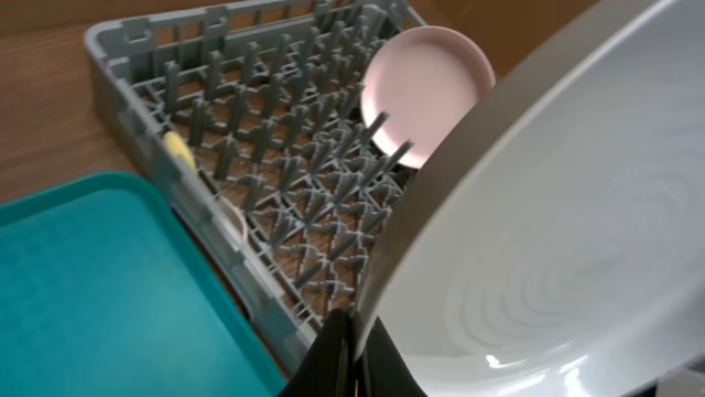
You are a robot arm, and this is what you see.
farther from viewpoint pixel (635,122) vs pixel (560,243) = Pixel (560,243)
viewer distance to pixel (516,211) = 10.1 cm
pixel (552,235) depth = 11.6 cm
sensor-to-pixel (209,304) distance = 37.2 cm
